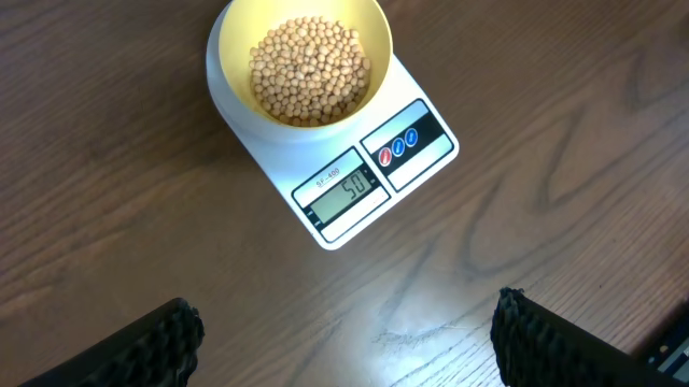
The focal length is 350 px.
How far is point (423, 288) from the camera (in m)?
0.311
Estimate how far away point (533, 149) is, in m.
0.331
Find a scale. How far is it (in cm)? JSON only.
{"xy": [370, 176], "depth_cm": 29.9}
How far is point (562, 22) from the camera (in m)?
0.347
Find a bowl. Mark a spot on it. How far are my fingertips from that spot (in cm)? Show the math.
Where the fingertips would meet: at (344, 318), depth ≈ 9.5 cm
Bowl: at (233, 39), depth ≈ 24.6 cm
Ahead = object depth - fingertip depth = 24.6 - 9.5 = 15.1 cm
Right of the fingertips ≈ -8.0 cm
Down from the fingertips ≈ -14.4 cm
Straight-line distance = √(ahead² + right² + down²) = √(15.1² + (-8.0)² + (-14.4)²) = 22.3 cm
